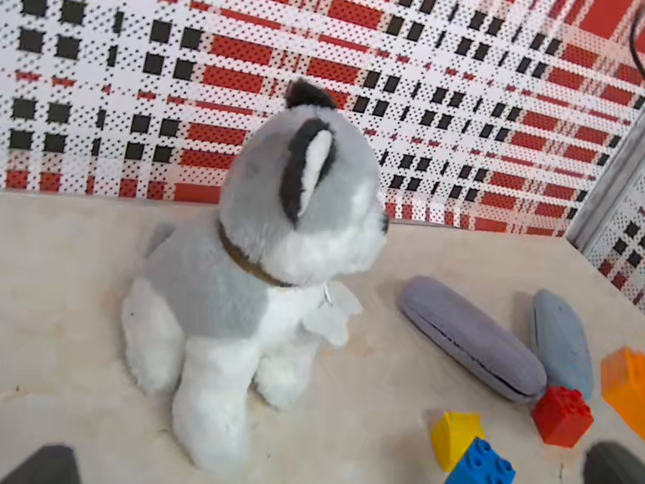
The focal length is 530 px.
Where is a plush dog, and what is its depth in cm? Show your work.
Pixel: (236, 303)
Edge pixels: (191, 219), (340, 345)
Apparent size = √((340 - 191)² + (345 - 219)²) = 195 px
True size ≈ 13.4 cm
Distance from the camera = focal length · true size / apparent size = 530 · 13.4 / 195 = 36.4 cm
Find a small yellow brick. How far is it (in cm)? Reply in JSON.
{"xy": [456, 430], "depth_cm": 42.8}
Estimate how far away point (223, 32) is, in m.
0.544
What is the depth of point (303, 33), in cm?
57.9
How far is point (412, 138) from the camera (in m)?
0.725
